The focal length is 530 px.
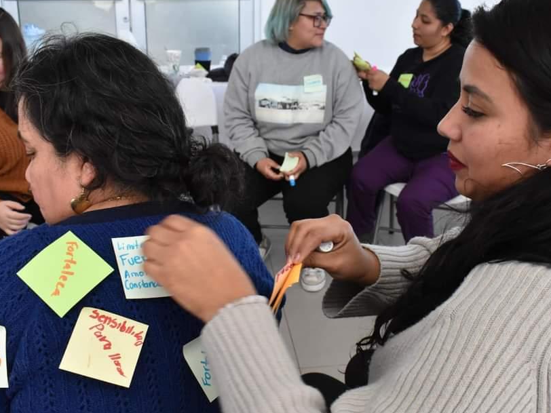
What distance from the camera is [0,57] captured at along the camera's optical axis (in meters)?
1.88

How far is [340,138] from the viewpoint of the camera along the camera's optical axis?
258 cm

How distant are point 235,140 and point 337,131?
50cm

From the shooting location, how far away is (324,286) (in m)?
2.53

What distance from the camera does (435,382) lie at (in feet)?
1.95

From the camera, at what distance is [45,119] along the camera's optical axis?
32.6 inches

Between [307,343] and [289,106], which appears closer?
[307,343]

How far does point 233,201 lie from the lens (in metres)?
1.01

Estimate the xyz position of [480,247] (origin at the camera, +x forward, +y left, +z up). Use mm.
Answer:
(739, -281, -57)

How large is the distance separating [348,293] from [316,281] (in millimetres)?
1336

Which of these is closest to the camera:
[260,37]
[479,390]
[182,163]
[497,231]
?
[479,390]

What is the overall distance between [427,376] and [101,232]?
47 cm

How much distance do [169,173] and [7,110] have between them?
1.28 metres

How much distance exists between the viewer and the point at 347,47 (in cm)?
476

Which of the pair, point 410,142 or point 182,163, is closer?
point 182,163

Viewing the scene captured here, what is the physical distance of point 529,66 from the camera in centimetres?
71

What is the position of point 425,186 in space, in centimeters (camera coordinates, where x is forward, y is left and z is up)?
(232, -65, 8)

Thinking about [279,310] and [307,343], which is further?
[307,343]

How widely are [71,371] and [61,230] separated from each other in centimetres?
19

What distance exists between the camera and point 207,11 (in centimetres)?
483

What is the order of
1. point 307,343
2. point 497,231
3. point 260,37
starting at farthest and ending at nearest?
point 260,37, point 307,343, point 497,231

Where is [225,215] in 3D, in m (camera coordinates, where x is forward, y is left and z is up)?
(0.94, 0.09, -0.02)

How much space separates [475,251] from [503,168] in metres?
0.13
